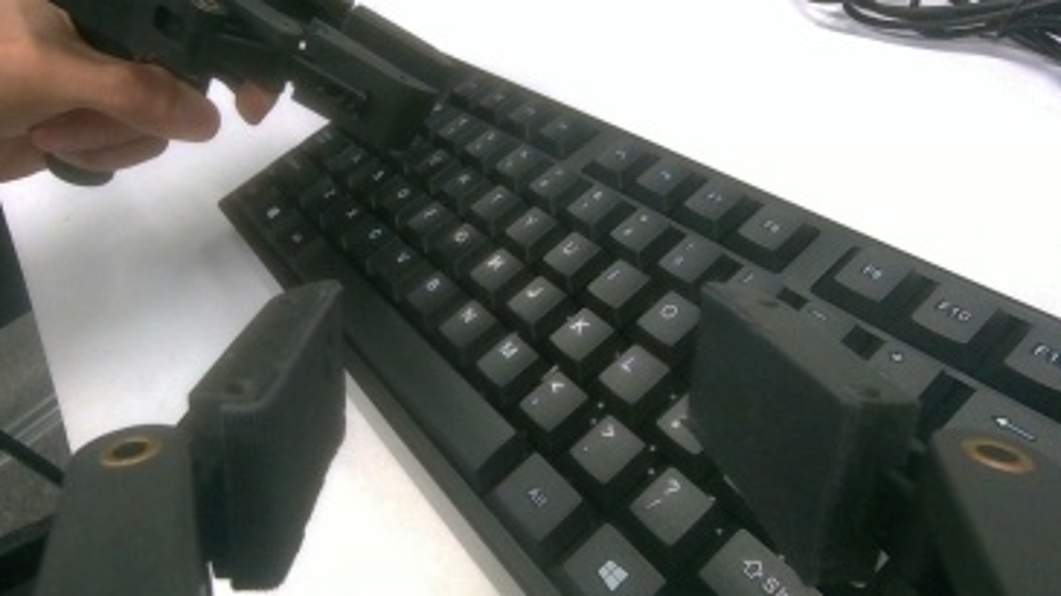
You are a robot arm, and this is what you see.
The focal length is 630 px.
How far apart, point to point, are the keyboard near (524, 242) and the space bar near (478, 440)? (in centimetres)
6.7 cm
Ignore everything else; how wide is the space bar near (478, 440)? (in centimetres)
Probably around 1.6 cm.
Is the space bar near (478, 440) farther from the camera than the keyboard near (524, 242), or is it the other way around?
The farther one is the keyboard.
